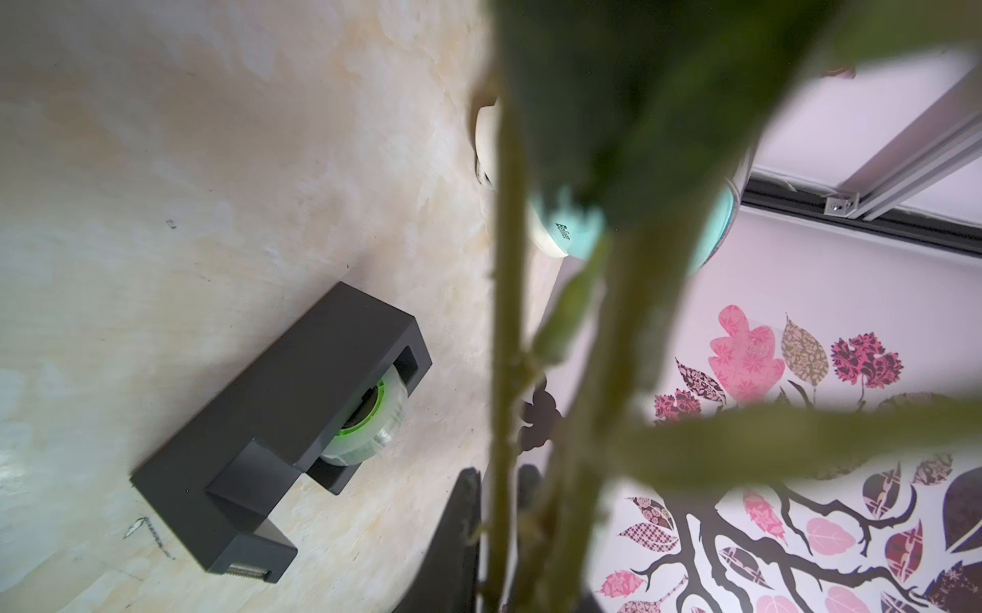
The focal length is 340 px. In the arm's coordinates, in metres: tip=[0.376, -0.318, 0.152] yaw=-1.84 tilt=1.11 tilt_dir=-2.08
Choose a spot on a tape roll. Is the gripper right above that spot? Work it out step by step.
Tape roll: at (373, 424)
Going straight down, the gripper lands at: (207, 324)
Error right in the image ≈ 0.014 m
Error up in the image ≈ -0.045 m
Image right, in the arm's axes = (cos(yaw), sin(yaw)) = (cos(-1.84), sin(-1.84)) = (-0.266, -0.964)
Image up, in the arm's axes = (-sin(yaw), cos(yaw)) = (0.964, -0.266)
Move = error right · image right + error up · image up = 0.014 · (-0.266, -0.964) + (-0.045) · (0.964, -0.266) = (-0.047, -0.002) m
Goal = tip + move = (0.376, -0.318) + (-0.047, -0.002) = (0.329, -0.320) m
Distance to move = √((-0.047)² + (-0.002)²) = 0.047 m
Lined up (within 0.02 m)? 0.047 ≥ 0.02, so no
